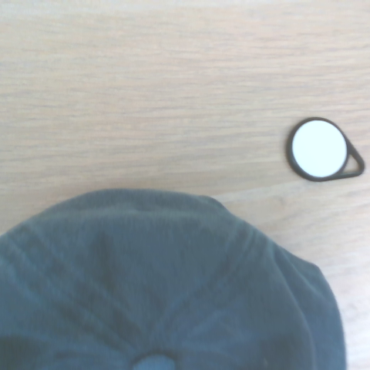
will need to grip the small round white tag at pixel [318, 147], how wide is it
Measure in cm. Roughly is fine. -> 3 cm.
